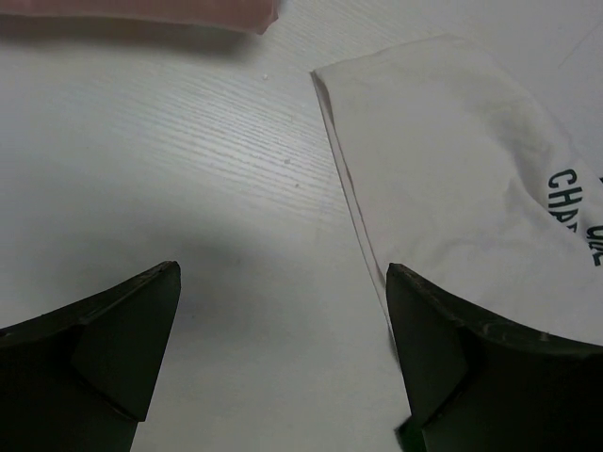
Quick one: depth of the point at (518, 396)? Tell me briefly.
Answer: Close to 6.0 cm.
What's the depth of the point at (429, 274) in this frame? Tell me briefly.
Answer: 31.3 cm.
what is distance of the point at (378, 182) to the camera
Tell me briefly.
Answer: 29.5 cm, roughly.
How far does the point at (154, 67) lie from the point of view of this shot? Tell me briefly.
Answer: Depth: 24.5 cm.
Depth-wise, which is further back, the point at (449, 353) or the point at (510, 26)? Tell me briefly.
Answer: Probably the point at (510, 26).
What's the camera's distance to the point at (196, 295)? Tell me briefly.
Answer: 27.0 cm.
